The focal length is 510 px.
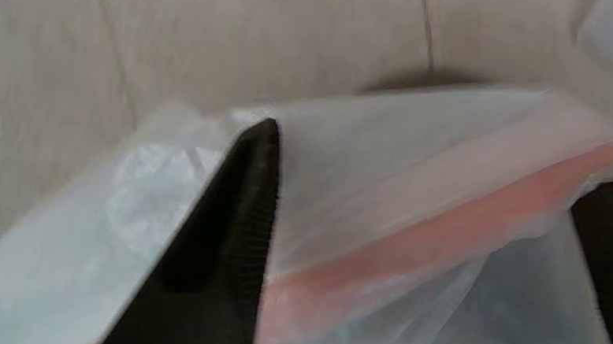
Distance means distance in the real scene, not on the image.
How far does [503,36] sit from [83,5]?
1.321ft

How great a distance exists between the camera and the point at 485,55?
39.4cm

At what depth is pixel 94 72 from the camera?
55.0 centimetres

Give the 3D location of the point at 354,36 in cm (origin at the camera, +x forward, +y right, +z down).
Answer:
(43.1, 4.2, -11.7)

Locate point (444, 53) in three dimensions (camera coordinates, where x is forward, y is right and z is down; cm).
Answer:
(40.7, 11.5, -9.9)

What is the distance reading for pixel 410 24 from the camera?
0.41 meters

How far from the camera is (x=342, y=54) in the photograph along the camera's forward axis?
0.44 meters

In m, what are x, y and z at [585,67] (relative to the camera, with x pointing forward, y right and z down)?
(0.367, 0.218, -0.082)

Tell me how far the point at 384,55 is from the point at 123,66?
27.0 cm

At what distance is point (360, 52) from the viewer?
1.423 ft

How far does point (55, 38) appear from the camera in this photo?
554mm

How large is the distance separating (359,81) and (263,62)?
9.3cm

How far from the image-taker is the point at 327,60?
1.471 feet

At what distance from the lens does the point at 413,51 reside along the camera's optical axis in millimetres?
416

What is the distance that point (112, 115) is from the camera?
1.839 feet

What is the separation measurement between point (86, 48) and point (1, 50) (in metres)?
0.11

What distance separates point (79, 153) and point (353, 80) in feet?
1.08

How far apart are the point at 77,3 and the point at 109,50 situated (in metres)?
0.05
